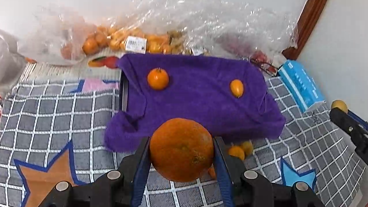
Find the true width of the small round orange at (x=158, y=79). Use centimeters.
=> About 4.4 cm across.
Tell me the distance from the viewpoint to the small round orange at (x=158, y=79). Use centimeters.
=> Depth: 34.3 cm.
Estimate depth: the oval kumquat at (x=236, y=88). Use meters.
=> Maybe 0.384 m.
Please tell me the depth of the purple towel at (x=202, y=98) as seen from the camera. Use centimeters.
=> It's about 37.2 cm away.
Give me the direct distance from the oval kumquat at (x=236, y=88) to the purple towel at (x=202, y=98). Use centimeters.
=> That's roughly 8.3 cm.
